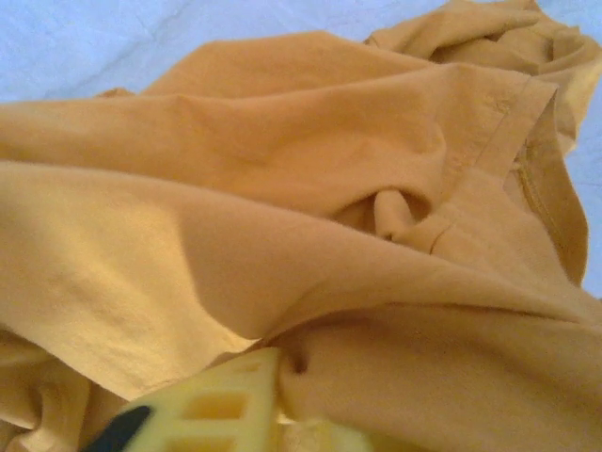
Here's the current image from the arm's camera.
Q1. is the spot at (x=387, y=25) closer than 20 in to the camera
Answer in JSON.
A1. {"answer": true}

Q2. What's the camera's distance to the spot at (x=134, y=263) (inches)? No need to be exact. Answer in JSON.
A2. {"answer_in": 4}

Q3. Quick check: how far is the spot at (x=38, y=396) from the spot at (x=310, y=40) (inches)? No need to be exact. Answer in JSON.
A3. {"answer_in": 8}

